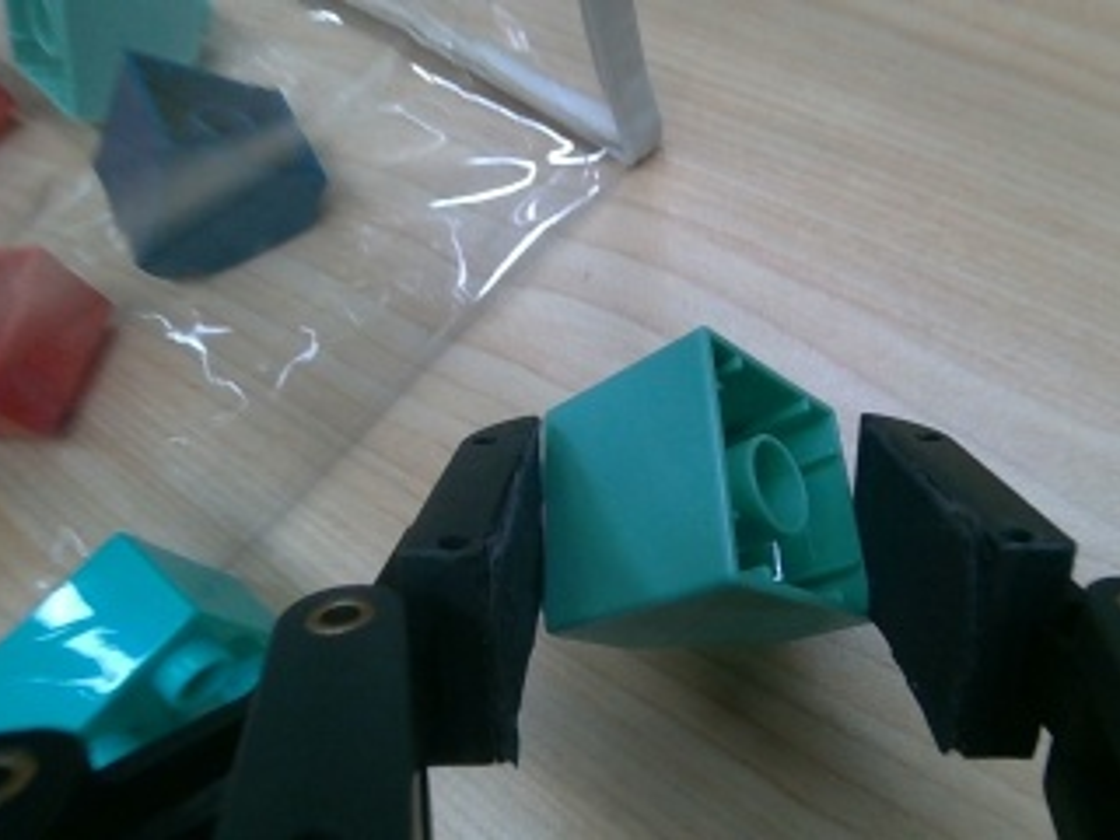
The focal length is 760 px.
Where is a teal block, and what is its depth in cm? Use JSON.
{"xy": [701, 551], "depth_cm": 7.7}
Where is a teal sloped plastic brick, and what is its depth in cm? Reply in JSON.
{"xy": [71, 50], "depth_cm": 16.6}
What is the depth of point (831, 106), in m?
0.174
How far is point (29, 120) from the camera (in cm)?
18.8
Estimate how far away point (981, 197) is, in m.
0.160
